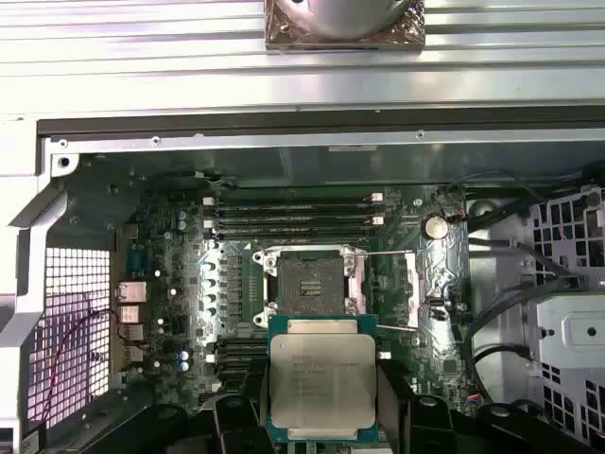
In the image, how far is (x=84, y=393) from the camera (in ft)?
0.87

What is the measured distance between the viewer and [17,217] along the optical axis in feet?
0.65

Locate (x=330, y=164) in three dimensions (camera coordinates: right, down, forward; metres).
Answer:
(0.022, -0.049, 0.275)

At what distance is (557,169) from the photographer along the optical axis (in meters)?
0.30

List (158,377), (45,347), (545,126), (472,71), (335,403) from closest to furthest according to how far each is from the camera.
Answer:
(335,403), (545,126), (45,347), (158,377), (472,71)

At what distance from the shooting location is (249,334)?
1.097ft

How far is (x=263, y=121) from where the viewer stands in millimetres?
195

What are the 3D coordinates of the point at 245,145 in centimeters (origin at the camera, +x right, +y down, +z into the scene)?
(-2.8, -4.5, 19.5)

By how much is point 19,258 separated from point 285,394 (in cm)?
16.6

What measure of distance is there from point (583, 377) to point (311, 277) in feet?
0.73

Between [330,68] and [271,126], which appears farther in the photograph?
[330,68]

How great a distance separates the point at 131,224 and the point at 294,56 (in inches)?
8.97

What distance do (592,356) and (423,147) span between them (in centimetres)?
18.1

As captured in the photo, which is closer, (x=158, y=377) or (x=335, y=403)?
(x=335, y=403)

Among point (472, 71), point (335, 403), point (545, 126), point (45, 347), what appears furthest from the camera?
point (472, 71)

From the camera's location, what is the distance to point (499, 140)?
0.634ft

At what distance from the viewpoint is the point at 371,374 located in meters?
0.15

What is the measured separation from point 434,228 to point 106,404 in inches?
12.05

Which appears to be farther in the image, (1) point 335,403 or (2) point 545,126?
(2) point 545,126

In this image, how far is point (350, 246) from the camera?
335mm

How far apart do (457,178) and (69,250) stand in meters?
0.30

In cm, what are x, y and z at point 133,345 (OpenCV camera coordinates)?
(-14.3, 9.9, 32.1)

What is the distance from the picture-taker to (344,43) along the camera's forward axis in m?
0.37
